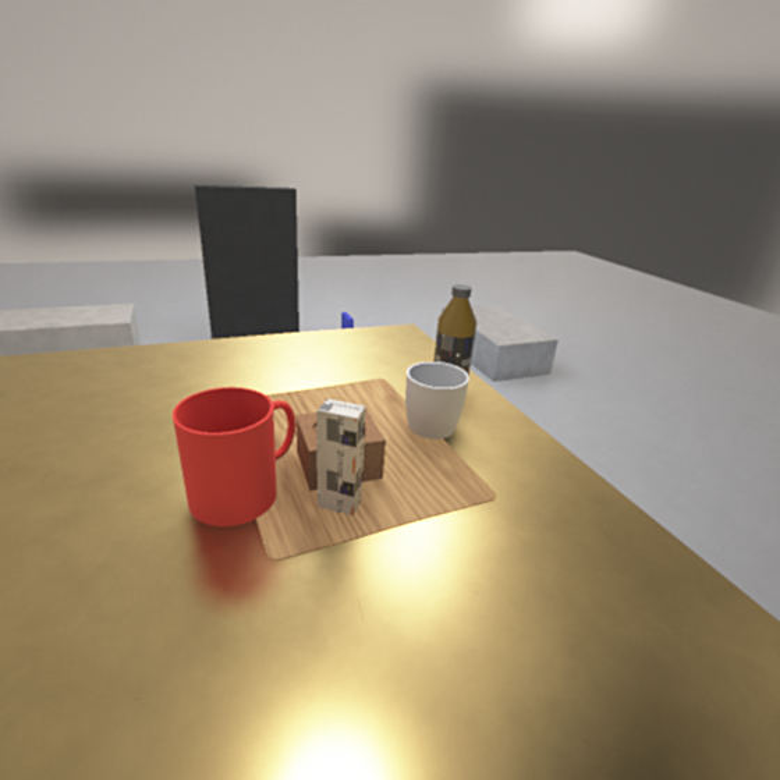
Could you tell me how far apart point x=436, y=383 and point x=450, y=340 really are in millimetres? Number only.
81
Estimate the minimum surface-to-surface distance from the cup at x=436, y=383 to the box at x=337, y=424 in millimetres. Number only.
156
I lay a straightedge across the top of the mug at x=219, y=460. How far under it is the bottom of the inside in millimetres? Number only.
108
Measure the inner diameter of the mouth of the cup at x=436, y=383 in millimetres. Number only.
82
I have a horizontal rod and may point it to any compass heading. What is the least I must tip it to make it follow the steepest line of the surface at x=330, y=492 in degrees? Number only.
90
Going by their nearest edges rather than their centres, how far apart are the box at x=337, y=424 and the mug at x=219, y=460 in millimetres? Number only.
48
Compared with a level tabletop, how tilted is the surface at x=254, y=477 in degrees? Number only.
89
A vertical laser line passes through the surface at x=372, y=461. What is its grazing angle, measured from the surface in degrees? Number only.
0
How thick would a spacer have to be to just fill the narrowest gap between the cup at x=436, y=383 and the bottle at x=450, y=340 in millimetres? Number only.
62
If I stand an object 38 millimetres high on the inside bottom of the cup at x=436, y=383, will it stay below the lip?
Yes.
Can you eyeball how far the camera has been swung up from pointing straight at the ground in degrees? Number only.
63
